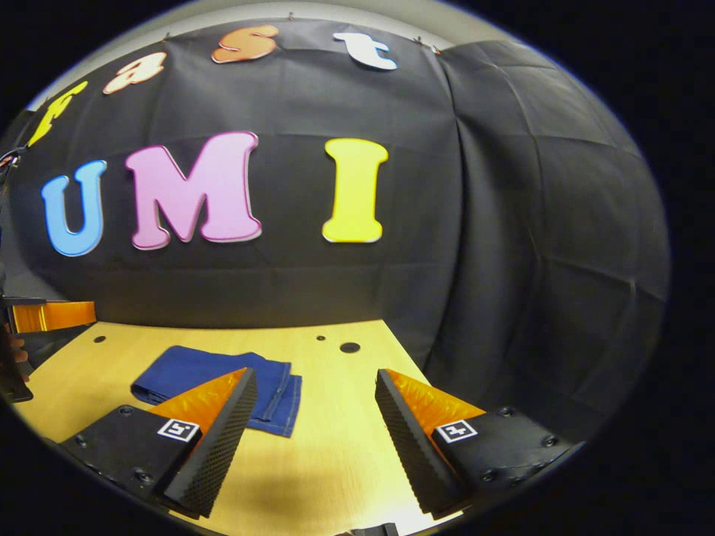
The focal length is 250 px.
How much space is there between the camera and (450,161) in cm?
66.5

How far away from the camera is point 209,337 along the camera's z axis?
0.575 meters

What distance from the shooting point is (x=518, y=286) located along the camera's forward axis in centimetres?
60.0

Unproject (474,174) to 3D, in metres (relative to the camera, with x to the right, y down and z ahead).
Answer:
(0.402, -0.344, 0.667)

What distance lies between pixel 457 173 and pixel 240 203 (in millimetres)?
665

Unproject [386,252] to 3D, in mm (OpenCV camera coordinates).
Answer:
(83, -49, 675)

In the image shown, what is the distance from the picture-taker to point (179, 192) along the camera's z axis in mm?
431

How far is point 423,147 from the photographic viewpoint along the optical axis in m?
0.619

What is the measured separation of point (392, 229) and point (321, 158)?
11.39 inches

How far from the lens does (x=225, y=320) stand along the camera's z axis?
60.6cm

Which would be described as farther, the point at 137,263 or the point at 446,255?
the point at 446,255

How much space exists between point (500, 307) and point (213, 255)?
84.3cm

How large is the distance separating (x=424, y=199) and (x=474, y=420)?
2.249 feet

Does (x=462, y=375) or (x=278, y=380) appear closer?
(x=278, y=380)

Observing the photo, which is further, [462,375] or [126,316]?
[462,375]

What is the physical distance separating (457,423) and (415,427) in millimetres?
19

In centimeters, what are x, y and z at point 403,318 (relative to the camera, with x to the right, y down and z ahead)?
(16.1, 19.4, 78.9)

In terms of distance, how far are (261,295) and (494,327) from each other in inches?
28.53

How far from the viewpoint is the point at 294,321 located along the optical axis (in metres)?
0.673

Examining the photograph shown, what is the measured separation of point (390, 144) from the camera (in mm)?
583

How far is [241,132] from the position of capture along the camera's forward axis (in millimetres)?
439
